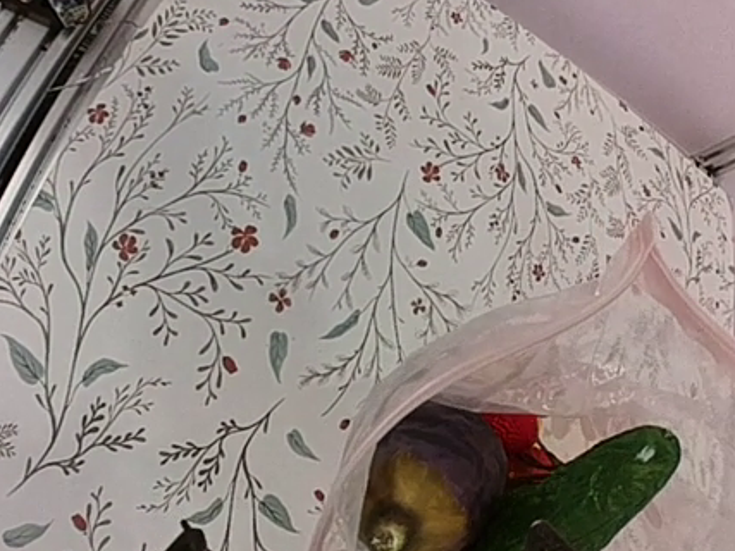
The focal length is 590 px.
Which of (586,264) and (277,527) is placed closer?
(277,527)

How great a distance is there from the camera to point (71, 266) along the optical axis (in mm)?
318

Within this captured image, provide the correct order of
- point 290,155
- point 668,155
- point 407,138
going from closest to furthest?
point 290,155, point 407,138, point 668,155

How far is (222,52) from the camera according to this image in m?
0.398

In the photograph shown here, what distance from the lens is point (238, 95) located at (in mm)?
396

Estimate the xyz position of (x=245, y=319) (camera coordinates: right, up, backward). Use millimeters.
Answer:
(-76, -28, -361)

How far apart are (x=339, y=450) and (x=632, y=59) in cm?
56.5

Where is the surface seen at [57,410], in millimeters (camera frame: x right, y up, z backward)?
(-175, -78, -295)

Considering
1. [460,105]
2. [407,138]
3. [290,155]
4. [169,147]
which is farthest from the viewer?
[460,105]

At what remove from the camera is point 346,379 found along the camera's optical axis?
38.2cm

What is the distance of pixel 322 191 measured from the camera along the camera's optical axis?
408mm

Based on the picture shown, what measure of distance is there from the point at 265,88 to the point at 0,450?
300 millimetres

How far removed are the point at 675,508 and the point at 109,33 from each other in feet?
2.135

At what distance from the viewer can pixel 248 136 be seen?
392 mm

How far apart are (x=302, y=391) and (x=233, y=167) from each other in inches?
6.07

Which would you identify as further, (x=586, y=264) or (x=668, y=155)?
(x=668, y=155)

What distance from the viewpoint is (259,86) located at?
1.330ft

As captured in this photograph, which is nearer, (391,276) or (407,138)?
(391,276)

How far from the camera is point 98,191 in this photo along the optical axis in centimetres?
33.6

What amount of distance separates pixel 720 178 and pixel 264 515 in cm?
73.6

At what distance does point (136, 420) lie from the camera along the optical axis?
315 millimetres

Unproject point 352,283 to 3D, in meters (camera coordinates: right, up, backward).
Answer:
(-0.011, -0.005, -0.401)

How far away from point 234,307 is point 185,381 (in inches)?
2.22
